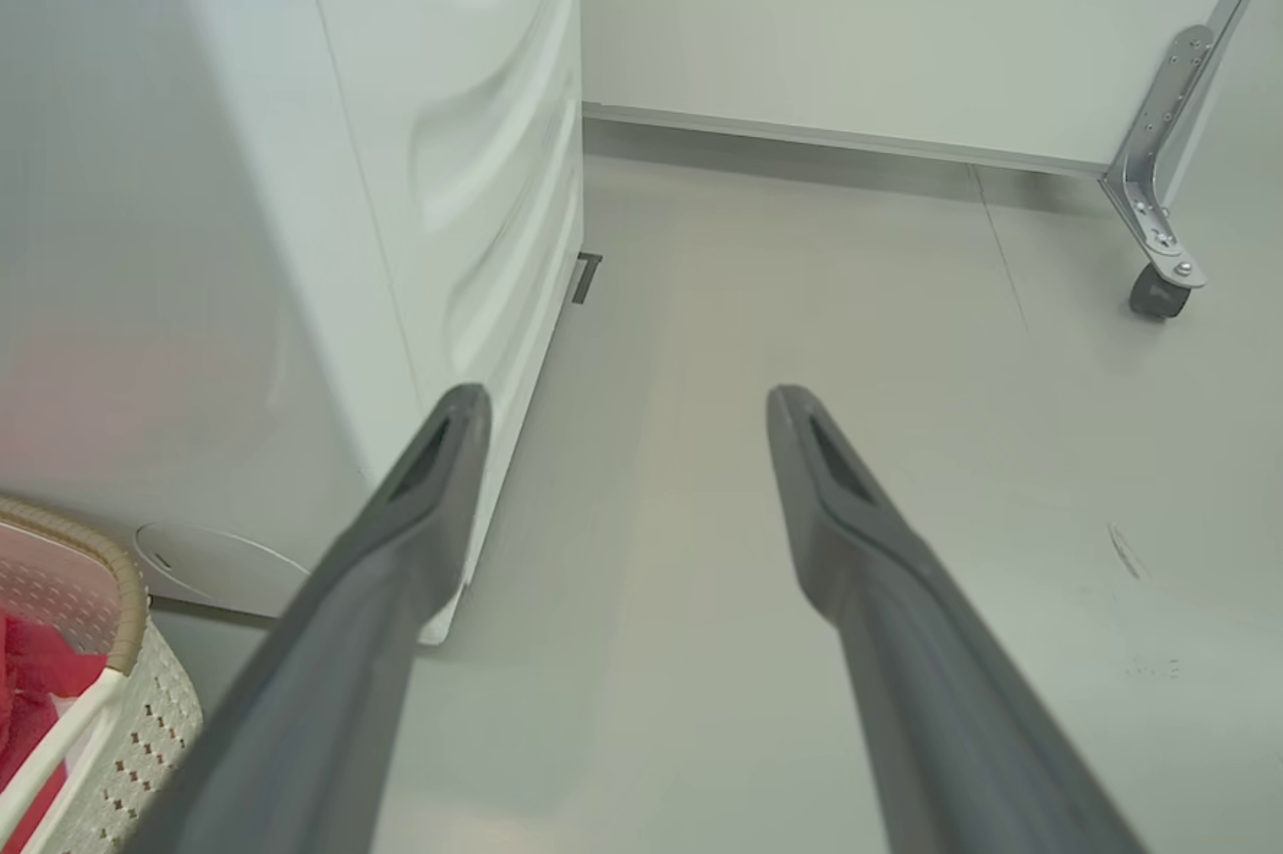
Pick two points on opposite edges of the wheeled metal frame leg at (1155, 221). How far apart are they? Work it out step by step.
Real span ~ 24.5 cm
Edge pixels: (1152, 316), (1160, 69)
Span in pixels = sqrt((1160 - 1152)**2 + (316 - 69)**2) = 247 px
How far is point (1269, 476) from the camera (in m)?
0.535
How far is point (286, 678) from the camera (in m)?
0.062
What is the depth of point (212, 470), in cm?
30.8
